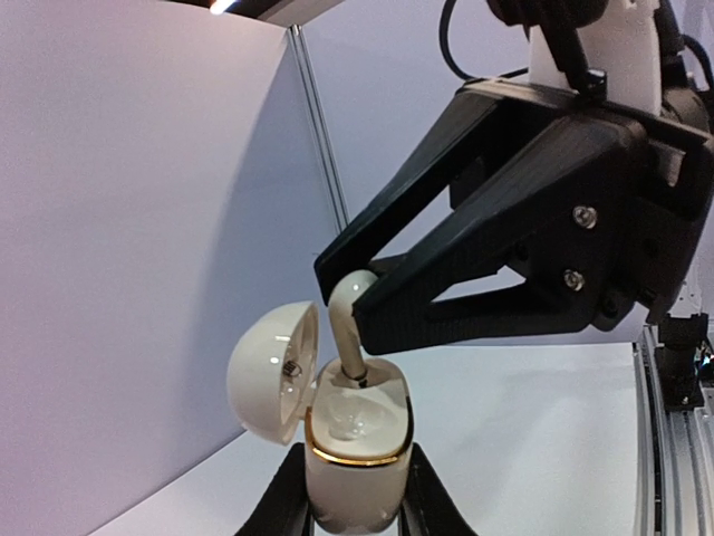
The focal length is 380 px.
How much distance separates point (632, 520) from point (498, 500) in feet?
0.576

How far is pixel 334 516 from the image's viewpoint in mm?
69

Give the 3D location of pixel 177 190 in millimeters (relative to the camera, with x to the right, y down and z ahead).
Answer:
(-333, -137, 658)

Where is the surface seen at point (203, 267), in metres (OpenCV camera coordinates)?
(-0.289, 0.009, 0.693)

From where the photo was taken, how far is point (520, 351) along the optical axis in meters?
0.768

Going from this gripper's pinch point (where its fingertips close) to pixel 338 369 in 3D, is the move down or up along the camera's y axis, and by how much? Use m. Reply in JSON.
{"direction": "up", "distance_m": 0.026}

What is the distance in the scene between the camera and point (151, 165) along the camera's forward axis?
61.2cm

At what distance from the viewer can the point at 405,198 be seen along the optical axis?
0.102 m

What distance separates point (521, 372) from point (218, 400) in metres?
0.602

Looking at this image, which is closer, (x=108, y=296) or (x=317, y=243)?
(x=108, y=296)

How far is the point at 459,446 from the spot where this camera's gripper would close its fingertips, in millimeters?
521

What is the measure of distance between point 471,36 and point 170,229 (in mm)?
748

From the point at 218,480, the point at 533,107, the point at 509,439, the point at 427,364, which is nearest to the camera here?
the point at 533,107

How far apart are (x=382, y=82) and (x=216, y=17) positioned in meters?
0.439

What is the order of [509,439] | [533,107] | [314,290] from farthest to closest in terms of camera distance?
[314,290] > [509,439] > [533,107]

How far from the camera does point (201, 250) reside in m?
0.693

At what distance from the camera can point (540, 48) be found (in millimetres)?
104

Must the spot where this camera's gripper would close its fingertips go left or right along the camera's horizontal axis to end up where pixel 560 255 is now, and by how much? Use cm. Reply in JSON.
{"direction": "right", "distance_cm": 5.8}

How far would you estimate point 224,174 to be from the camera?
750 mm

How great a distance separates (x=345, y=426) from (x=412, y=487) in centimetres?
2.0

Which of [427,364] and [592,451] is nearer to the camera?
[592,451]

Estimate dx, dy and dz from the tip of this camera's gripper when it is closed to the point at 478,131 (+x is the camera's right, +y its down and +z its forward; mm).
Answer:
(36, -92, 11)

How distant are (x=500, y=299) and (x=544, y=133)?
0.155 ft

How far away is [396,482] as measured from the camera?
7.0 cm

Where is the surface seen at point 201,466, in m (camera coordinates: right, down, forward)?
(-0.287, 0.382, 0.605)

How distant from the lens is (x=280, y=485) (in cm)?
7.0

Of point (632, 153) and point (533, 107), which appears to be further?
point (533, 107)
